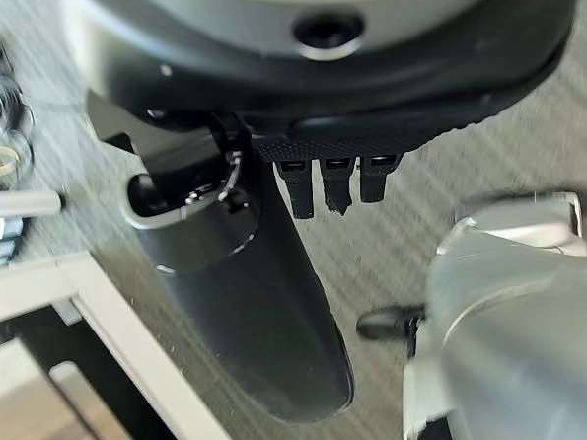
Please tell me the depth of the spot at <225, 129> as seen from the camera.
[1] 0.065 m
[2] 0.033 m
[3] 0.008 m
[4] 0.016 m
1
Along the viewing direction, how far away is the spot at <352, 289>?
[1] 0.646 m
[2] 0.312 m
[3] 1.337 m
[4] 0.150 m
1
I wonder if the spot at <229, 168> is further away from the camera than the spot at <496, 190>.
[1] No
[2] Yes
1
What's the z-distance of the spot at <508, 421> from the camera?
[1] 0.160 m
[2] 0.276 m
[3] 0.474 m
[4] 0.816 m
1
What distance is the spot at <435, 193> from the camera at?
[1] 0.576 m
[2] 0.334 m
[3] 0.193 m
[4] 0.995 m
1
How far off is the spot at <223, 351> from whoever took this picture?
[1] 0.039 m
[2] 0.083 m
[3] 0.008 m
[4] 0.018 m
2
